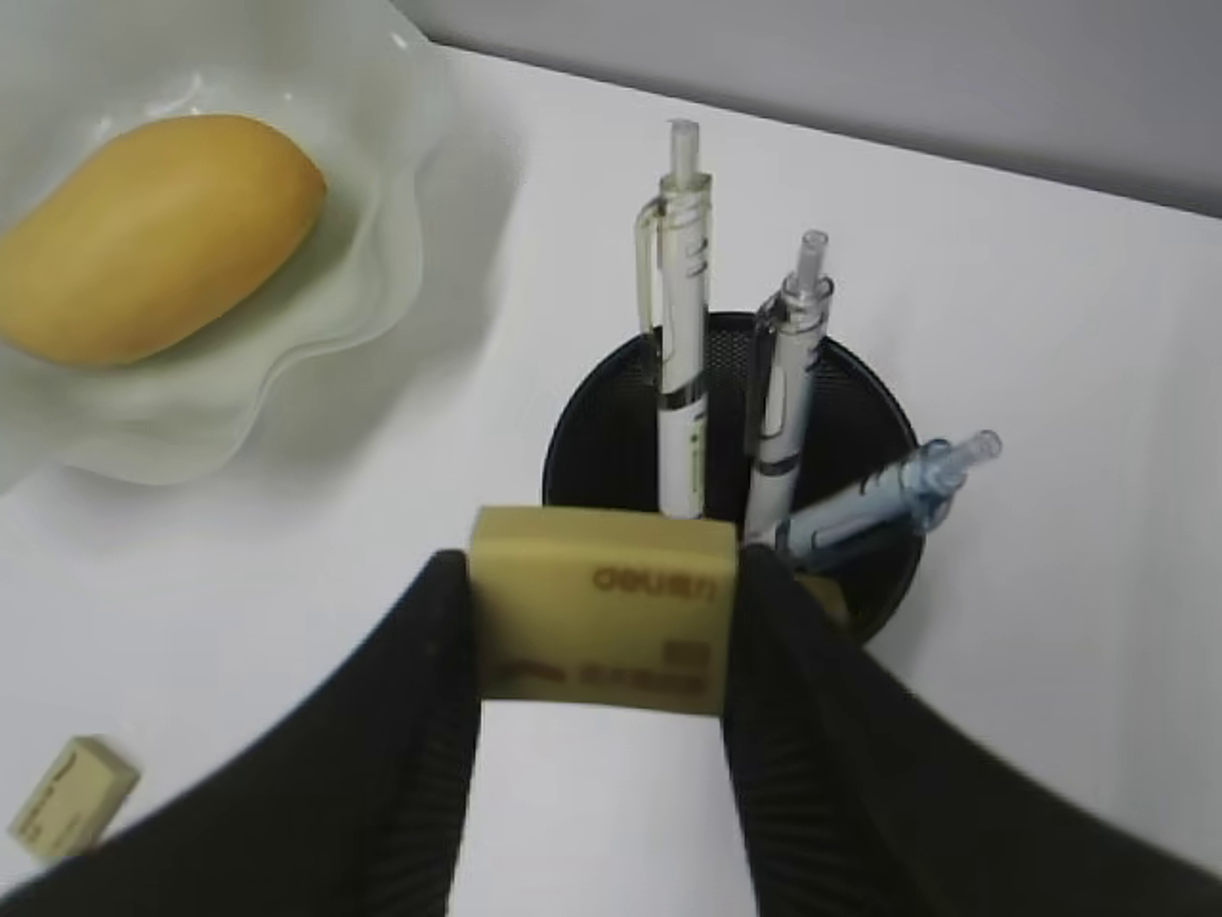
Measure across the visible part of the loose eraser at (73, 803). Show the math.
Real span ≈ 2.4 cm
Opposite edges: (42, 781), (106, 826)
Span in the image = √((106 − 42)² + (826 − 781)²) = 78 px
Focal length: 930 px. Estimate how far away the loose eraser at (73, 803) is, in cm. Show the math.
Depth = focal length × real span ÷ span in the image = 930 × 2.4 ÷ 78 = 28.6 cm
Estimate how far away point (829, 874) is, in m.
0.072
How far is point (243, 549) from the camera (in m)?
0.311
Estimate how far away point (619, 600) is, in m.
0.107
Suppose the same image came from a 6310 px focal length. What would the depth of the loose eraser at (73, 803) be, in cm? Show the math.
Depth = focal length × real span ÷ span in the image = 6310 × 2.4 ÷ 78 = 194.2 cm
